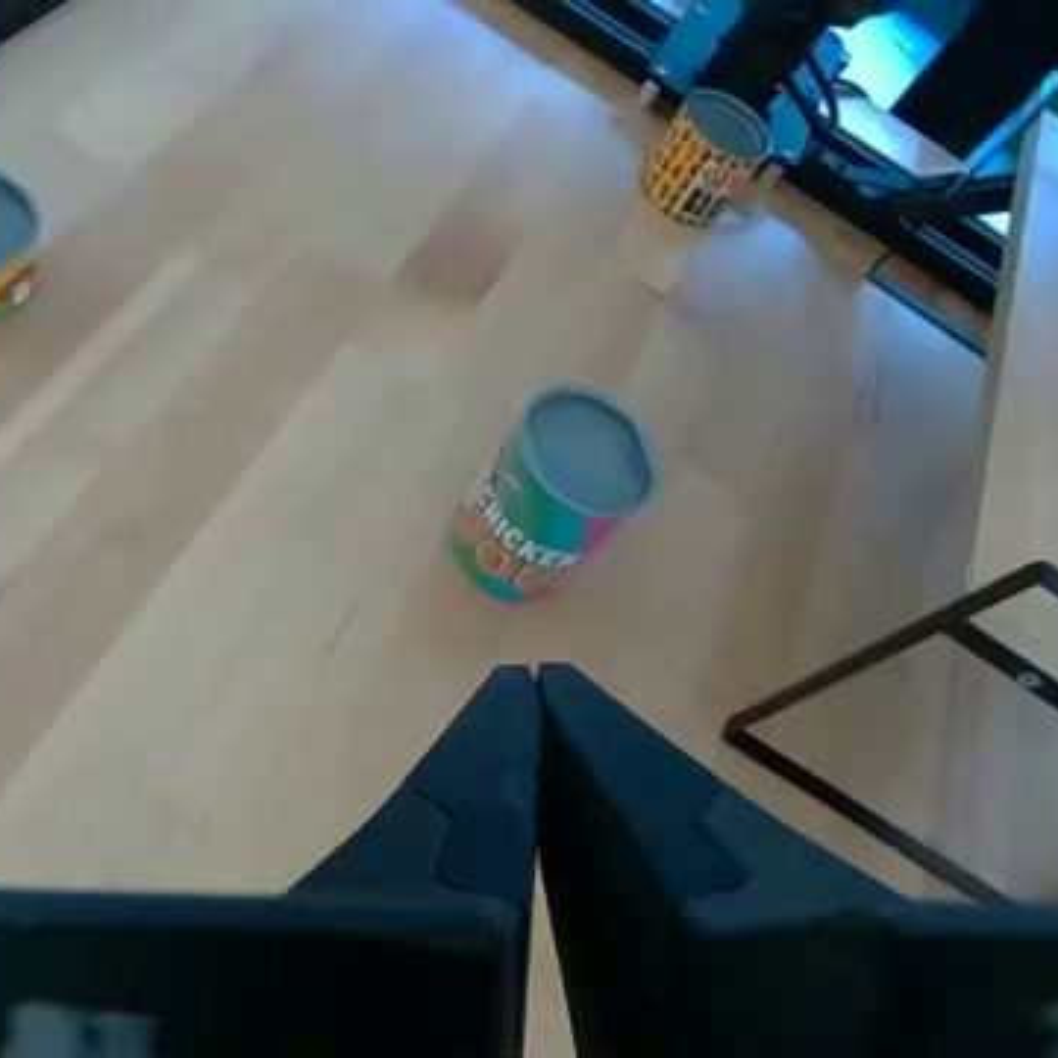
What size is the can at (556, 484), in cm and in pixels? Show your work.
True span: about 10.2 cm
Opposite edges: (468, 573), (628, 413)
Span in pixels = sqrt((628 - 468)^2 + (573 - 413)^2) = 226 px
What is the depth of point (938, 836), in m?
0.475
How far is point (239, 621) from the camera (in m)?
0.400
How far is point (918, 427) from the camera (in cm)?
62.6
